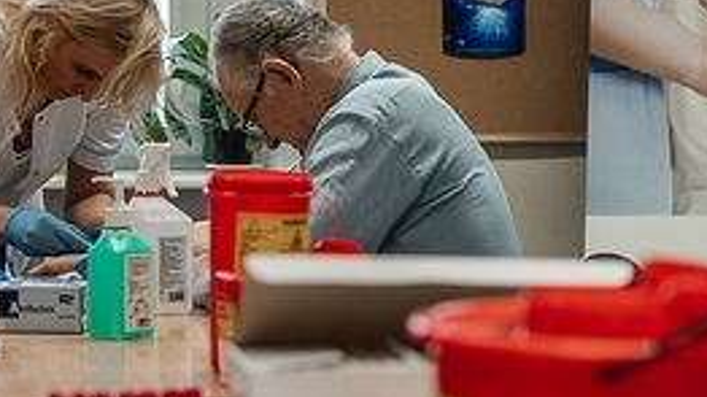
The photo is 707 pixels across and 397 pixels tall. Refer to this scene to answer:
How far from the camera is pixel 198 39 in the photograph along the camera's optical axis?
14.9ft

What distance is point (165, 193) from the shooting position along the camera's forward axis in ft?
9.22

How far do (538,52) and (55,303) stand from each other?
202 centimetres

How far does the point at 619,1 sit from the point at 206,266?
5.25 ft

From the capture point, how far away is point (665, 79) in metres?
4.22

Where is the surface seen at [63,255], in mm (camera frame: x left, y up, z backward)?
(444, -87, -2949)

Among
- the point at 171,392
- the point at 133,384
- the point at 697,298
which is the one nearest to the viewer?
the point at 697,298

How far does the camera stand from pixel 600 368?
0.96m

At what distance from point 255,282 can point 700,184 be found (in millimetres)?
3134

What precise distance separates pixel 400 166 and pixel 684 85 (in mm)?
1548

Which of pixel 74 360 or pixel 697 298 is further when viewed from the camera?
pixel 74 360

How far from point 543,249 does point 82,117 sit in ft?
4.68

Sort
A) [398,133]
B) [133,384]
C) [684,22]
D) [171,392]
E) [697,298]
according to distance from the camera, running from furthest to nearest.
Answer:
[684,22]
[398,133]
[133,384]
[171,392]
[697,298]

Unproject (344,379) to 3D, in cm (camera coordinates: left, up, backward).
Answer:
(1, -11, -120)

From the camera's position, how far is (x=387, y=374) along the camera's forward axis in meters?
1.20

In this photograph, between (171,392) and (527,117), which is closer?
(171,392)

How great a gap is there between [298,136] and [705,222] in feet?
4.75

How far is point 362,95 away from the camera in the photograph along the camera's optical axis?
2867 mm

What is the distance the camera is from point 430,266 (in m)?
1.26

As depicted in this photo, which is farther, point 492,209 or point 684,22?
point 684,22

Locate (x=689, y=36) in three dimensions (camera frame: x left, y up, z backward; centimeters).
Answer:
(-74, 36, -423)

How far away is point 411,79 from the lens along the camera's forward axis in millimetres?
2925

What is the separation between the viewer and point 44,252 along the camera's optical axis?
297 cm
